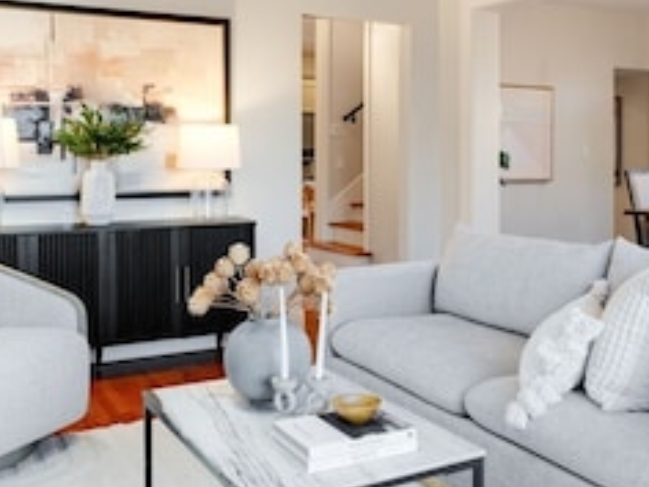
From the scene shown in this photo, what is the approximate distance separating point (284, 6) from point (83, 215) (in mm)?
1745

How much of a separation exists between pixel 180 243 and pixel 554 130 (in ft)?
14.3

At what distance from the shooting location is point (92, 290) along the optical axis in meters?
4.30

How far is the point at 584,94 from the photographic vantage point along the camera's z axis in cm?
774

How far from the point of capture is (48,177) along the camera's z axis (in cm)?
450

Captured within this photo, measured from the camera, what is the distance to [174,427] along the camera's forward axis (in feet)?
7.39

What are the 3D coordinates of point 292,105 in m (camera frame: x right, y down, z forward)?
(-0.19, -0.86, 5.13)

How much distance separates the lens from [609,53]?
25.6ft

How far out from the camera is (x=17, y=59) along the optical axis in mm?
4357

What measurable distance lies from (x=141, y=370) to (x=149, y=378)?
0.17 metres

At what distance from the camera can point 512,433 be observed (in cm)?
235

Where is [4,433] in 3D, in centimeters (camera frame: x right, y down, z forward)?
(-106, 61, 294)

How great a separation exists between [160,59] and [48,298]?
1.76 m

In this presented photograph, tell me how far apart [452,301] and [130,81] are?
2234 millimetres

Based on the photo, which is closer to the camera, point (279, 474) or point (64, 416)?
point (279, 474)

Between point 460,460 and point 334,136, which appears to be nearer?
point 460,460

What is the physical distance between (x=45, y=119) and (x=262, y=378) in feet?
8.73

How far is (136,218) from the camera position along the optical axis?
471cm

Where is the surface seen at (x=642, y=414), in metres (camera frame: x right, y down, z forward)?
(0.82, 0.43, 2.20)

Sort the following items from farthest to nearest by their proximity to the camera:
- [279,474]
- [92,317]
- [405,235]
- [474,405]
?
[405,235], [92,317], [474,405], [279,474]

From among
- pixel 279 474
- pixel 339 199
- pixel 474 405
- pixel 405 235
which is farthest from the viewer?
pixel 339 199

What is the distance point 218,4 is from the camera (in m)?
4.83

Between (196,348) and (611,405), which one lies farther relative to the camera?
(196,348)
